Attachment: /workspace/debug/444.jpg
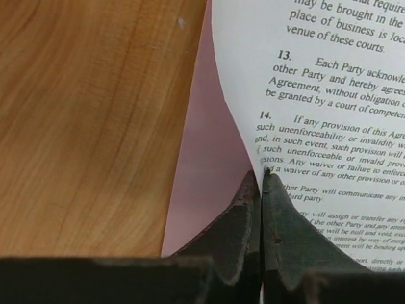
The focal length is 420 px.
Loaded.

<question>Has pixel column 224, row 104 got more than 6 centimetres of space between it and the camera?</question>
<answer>Yes.</answer>
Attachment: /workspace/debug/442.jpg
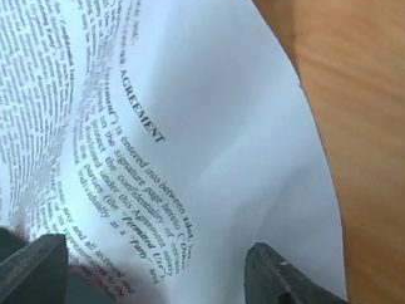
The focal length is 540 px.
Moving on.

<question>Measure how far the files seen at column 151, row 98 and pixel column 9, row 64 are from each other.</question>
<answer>Straight line: 9.3 centimetres.</answer>
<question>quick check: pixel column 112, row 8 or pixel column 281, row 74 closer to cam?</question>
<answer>pixel column 281, row 74</answer>
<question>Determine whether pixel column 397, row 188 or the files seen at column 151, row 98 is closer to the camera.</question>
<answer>Pretty sure it's pixel column 397, row 188.</answer>
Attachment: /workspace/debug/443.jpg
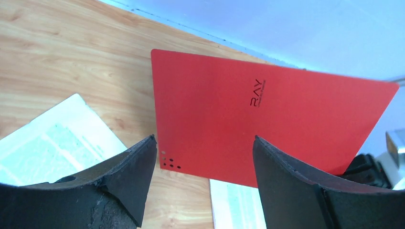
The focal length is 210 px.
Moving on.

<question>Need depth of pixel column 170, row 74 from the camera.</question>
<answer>Pixel column 170, row 74 sits about 27.7 centimetres away.</answer>
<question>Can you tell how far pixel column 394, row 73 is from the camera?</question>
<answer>Somewhere near 66.8 centimetres.</answer>
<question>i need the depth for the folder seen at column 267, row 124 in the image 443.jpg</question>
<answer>28.9 centimetres or so.</answer>
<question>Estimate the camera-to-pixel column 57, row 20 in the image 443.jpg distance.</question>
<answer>Close to 37.6 centimetres.</answer>
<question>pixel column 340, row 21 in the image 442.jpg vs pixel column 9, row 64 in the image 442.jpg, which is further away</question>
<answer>Farther: pixel column 9, row 64 in the image 442.jpg</answer>
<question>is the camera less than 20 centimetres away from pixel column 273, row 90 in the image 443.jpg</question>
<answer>No.</answer>
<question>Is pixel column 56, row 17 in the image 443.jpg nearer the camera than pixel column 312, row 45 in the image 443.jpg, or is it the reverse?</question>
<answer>Pixel column 56, row 17 in the image 443.jpg is nearer the lens.</answer>
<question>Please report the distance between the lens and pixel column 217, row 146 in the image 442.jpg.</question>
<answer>Depth: 15.9 centimetres.</answer>
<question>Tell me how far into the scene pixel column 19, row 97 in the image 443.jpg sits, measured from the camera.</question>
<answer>Depth: 33.5 centimetres.</answer>
